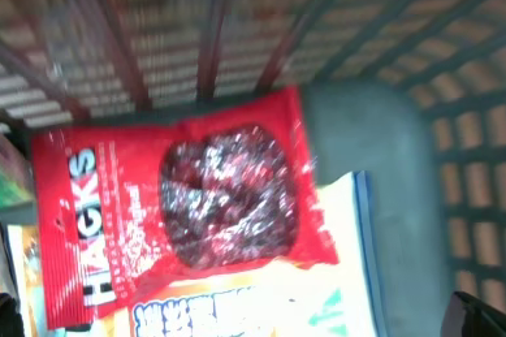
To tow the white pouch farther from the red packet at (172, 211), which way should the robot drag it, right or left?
Right.
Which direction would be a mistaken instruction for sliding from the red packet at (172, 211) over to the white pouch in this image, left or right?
Left.
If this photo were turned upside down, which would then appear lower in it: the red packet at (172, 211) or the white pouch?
The red packet.
